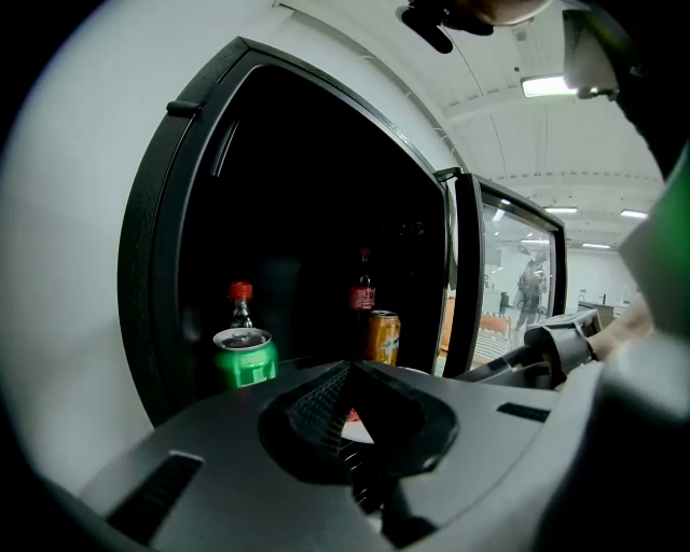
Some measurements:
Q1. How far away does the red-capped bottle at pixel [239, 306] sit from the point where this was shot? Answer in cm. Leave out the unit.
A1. 17.2

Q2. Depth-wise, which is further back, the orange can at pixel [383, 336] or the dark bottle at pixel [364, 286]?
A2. dark bottle

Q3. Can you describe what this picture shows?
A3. A gripper is reaching toward an open black cabinet with a glass door, which holds drink cans and bottles, in a bright white room.

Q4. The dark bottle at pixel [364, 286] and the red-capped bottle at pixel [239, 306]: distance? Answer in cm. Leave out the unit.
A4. 22.3

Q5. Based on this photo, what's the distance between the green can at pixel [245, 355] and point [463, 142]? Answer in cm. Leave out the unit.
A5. 301.4

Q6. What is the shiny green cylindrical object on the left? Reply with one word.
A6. Can

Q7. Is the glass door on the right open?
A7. Yes, the glass door is standing open.

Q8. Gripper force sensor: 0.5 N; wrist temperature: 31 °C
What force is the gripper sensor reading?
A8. It reads 0.5 N.

